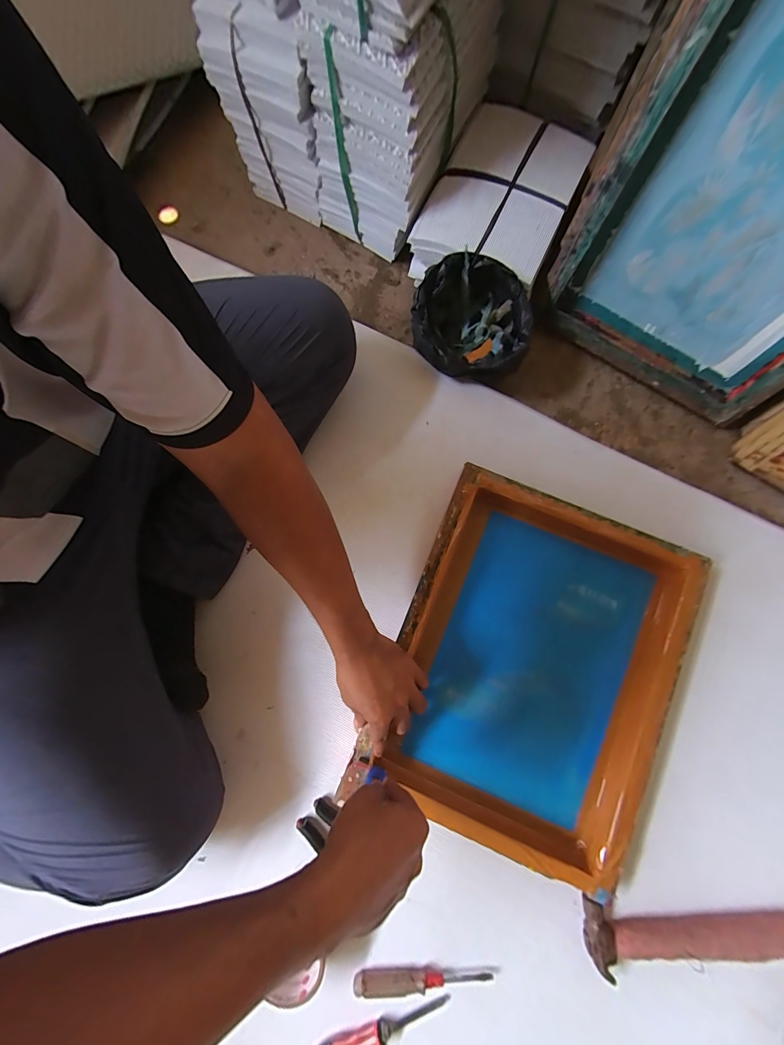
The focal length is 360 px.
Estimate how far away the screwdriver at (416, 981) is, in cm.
44.1
